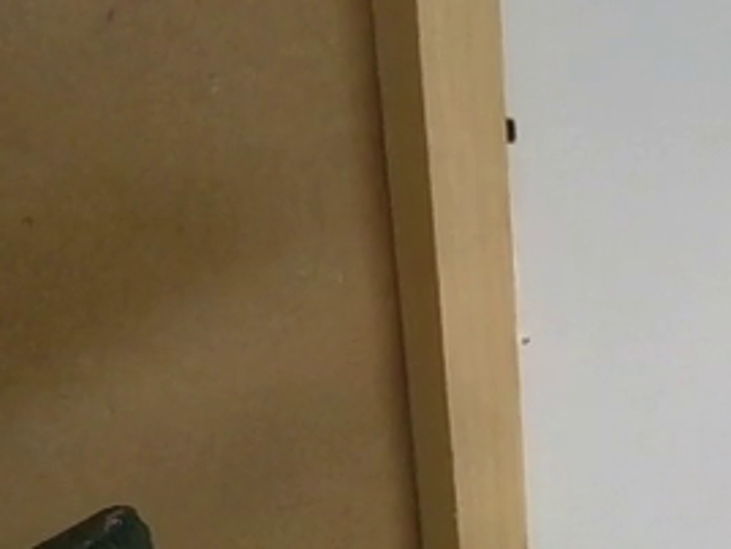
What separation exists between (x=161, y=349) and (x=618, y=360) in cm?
9.8

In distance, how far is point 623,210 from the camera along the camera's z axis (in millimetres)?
232

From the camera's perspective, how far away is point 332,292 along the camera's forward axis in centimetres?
20.5

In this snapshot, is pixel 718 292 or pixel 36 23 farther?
pixel 718 292

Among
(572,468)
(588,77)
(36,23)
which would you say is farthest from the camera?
(572,468)

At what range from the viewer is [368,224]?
205 mm

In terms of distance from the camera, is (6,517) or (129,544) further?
(6,517)

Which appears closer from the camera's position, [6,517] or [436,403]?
[6,517]

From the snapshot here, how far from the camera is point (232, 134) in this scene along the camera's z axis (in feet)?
0.625

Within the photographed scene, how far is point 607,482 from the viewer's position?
247mm

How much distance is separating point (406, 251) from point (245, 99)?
37 millimetres

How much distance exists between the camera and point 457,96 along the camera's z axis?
0.629ft

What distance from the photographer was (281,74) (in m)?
0.192

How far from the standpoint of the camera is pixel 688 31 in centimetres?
22.8

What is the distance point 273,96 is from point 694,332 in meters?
0.110

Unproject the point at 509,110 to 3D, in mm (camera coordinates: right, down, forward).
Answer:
(26, -29, 211)

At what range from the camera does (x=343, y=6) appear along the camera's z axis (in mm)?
194

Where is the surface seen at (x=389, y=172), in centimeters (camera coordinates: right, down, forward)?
(0.5, -1.7, 20.3)

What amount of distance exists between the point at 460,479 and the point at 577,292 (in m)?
0.046

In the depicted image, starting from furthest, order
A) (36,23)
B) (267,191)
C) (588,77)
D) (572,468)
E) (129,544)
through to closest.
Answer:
(572,468) > (588,77) > (267,191) > (36,23) > (129,544)

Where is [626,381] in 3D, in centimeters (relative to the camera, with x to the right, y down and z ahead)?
(5.5, 2.3, 24.3)

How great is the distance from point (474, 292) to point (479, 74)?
0.036 metres

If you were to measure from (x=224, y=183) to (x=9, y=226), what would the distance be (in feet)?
0.109
